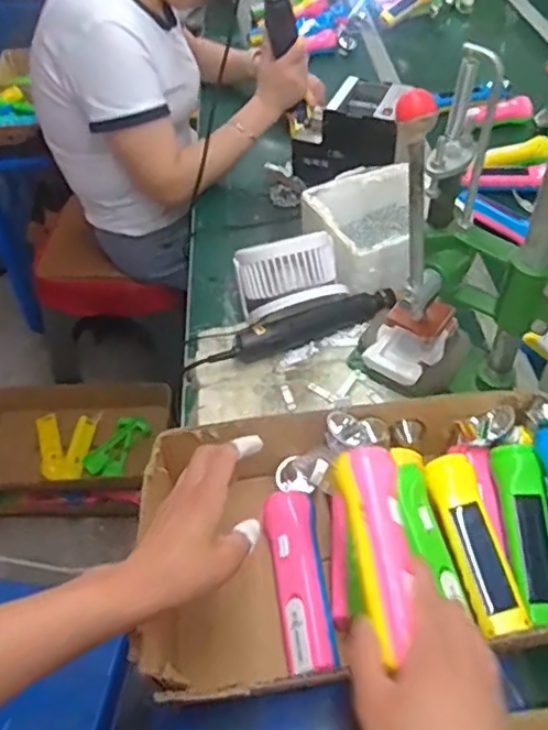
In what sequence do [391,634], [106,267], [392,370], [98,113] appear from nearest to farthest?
[391,634] → [392,370] → [98,113] → [106,267]

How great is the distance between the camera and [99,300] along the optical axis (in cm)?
134.6

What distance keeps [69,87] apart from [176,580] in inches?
31.62

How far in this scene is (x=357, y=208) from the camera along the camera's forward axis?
0.95 meters

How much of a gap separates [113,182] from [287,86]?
13.61 inches

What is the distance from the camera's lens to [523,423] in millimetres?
672

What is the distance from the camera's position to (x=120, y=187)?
111.3 centimetres

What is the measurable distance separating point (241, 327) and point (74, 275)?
59.4 cm

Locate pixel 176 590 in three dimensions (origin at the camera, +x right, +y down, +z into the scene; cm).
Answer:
(-6.9, 15.9, 49.5)

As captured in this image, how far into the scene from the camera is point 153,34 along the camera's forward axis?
3.198ft

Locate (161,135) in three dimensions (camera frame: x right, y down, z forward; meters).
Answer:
(-0.178, -0.368, 0.990)

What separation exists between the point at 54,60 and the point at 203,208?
0.32 m

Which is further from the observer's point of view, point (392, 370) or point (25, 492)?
point (25, 492)

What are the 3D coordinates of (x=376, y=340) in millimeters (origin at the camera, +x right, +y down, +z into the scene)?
(128, -34, 788)

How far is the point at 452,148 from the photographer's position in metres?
0.58

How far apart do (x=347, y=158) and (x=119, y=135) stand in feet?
1.22

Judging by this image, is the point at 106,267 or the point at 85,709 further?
the point at 106,267

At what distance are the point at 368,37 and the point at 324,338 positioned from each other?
965mm

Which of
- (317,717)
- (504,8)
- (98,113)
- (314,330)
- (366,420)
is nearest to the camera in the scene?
(317,717)

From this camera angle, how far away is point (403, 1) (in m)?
1.49

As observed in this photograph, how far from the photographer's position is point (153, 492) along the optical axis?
63.7 cm

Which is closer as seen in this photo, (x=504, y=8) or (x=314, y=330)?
(x=314, y=330)

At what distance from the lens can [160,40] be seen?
0.99 m
